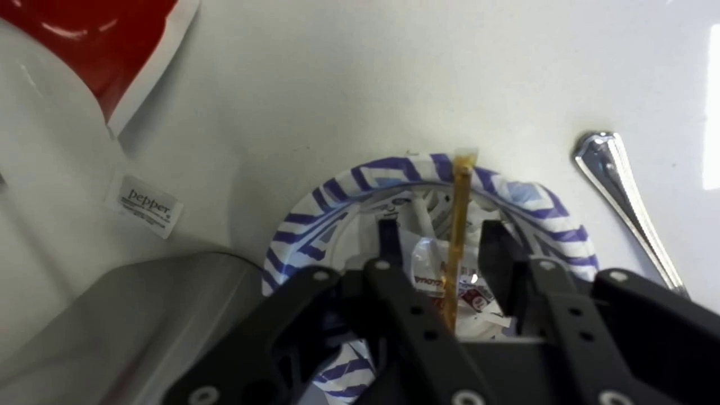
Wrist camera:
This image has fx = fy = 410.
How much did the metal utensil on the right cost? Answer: Can't tell from the photo
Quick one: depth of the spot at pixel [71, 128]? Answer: 20.2 cm.
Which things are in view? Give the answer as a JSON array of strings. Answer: ["pepper packet", "metal utensil handle", "blue-and-white striped round container", "brown stick", "black gripper", "red and white object", "grey object", "white surface"]
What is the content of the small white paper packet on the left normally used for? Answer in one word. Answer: Seasoning
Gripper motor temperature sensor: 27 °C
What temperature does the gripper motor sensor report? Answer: The gripper motor sensor reports 27 °C.
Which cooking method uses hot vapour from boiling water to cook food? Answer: Steaming
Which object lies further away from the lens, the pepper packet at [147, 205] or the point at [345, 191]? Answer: The pepper packet is further away.
